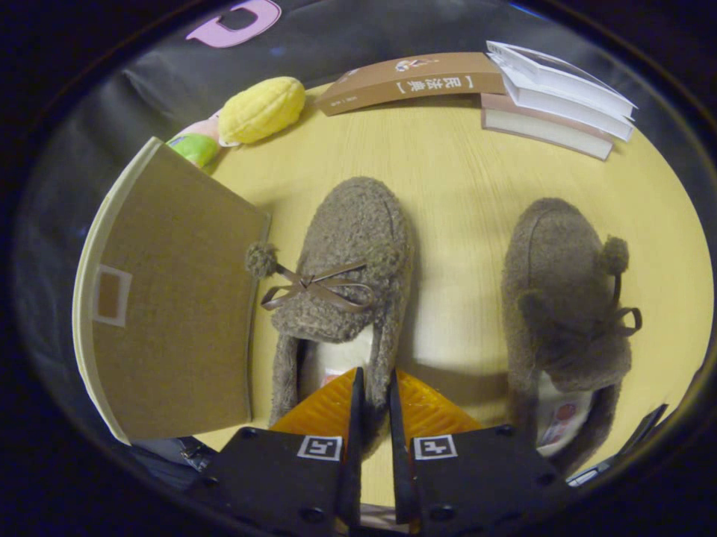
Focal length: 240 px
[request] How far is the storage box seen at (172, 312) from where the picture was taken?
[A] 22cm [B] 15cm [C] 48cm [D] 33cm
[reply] [B] 15cm
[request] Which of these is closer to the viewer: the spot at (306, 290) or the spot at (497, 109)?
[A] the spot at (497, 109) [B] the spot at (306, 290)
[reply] [B] the spot at (306, 290)
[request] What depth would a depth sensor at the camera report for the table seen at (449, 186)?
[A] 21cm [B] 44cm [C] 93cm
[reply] [A] 21cm
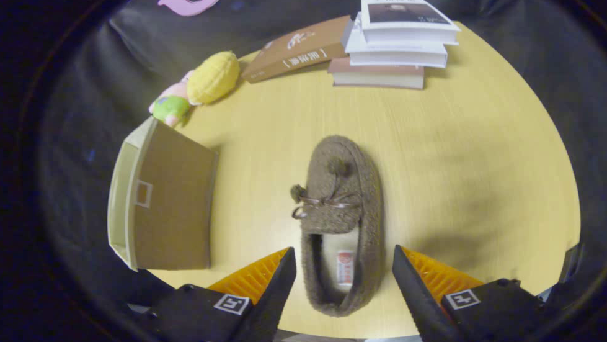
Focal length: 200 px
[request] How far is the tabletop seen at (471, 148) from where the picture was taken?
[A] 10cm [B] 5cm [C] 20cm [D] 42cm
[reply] [C] 20cm
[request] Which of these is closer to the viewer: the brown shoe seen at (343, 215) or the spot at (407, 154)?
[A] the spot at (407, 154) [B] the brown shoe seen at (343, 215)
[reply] [B] the brown shoe seen at (343, 215)
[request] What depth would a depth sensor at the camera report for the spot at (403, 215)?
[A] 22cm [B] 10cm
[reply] [A] 22cm
